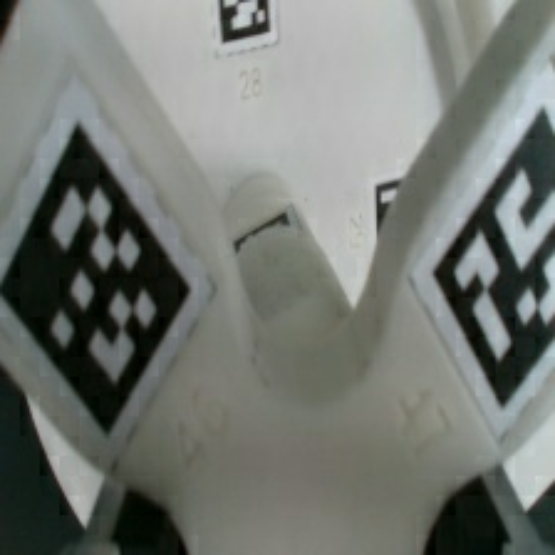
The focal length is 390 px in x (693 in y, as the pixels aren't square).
Q: Let me know the depth of the point at column 184, row 486.
A) 67 mm
B) 48 mm
A: A
Q: Checking: how far is the point at column 92, row 494 from my camera right now?
A) 92 mm
B) 175 mm
A: B
Q: How far does the camera sit from the point at column 303, row 97?
A) 100 mm
B) 284 mm
C) 481 mm
D) 168 mm
A: D
Q: What's the depth of the point at column 261, row 147 in this frame?
A) 99 mm
B) 58 mm
C) 170 mm
A: C
Q: What's the depth of the point at column 382, row 30 in this frame?
A) 329 mm
B) 167 mm
A: B
